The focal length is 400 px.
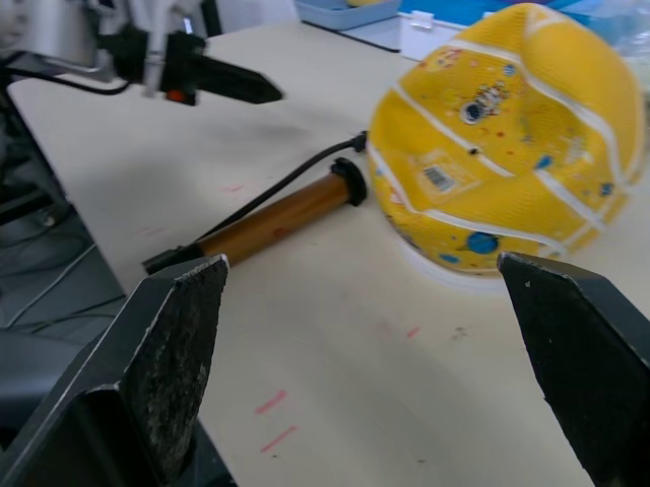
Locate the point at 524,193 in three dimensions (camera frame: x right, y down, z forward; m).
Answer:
(0.106, -0.026, 0.212)

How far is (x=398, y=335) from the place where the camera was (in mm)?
264

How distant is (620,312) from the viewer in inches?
2.57

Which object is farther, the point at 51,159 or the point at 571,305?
the point at 51,159

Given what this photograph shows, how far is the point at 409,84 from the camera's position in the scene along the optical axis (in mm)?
299

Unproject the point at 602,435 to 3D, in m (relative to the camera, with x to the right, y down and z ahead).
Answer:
(0.046, 0.032, 0.066)

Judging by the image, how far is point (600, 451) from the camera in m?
0.066

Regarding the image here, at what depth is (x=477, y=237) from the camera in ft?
0.758

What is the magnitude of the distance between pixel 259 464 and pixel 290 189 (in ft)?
0.789

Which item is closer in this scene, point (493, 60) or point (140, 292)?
point (140, 292)

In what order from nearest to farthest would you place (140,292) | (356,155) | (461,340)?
(140,292) < (461,340) < (356,155)

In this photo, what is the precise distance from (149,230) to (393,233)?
0.214 meters

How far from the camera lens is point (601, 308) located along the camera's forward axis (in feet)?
0.218

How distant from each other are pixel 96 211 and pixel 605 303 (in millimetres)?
411

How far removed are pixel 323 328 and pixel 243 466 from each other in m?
0.096

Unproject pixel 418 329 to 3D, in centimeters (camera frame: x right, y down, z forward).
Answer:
(6.3, 5.9, 26.7)

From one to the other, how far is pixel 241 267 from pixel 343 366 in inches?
4.72

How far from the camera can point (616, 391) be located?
62 millimetres

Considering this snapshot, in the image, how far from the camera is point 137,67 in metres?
0.308

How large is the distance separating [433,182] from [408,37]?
16.95 inches

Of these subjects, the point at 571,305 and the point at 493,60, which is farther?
the point at 493,60

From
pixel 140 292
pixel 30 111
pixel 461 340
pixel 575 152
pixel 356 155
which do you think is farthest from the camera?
pixel 30 111

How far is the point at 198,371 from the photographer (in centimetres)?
8.0
